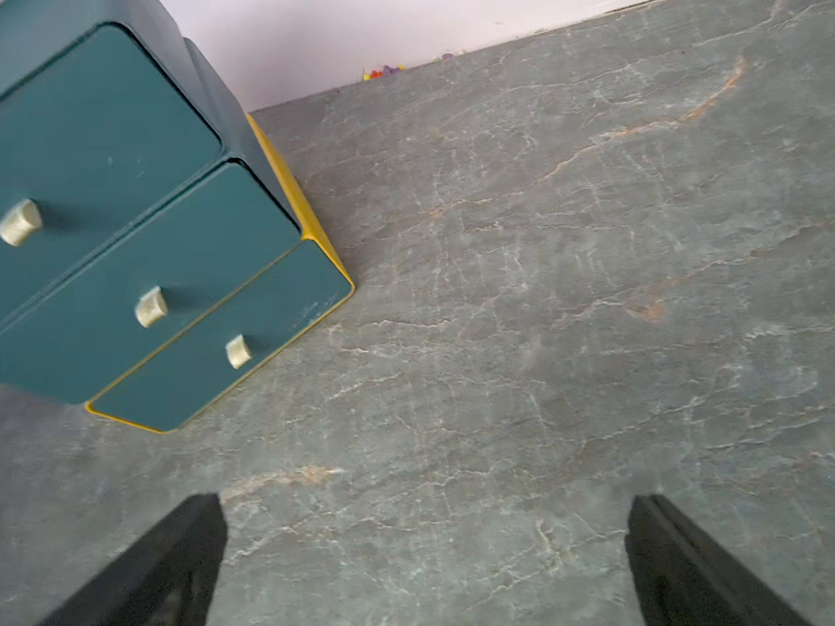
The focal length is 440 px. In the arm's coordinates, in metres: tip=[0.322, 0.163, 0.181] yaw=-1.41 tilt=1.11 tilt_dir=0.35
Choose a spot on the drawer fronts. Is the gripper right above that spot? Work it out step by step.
Drawer fronts: at (29, 199)
Spot straight below the gripper: (534, 571)
Offset right in the picture ≈ -0.185 m
Offset up in the picture ≈ 0.127 m
Picture right, in the arm's axes = (cos(yaw), sin(yaw)) = (cos(-1.41), sin(-1.41)) = (0.160, -0.987)
Picture up, in the arm's axes = (-sin(yaw), cos(yaw)) = (0.987, 0.160)
Move = offset right × picture right + offset up × picture up = -0.185 × (0.160, -0.987) + 0.127 × (0.987, 0.160) = (0.096, 0.203) m
Goal = tip + move = (0.322, 0.163) + (0.096, 0.203) = (0.418, 0.366) m
Length of the move = √(0.096² + 0.203²) = 0.225 m
Lined up (within 0.02 m)? 0.225 ≥ 0.02, so no
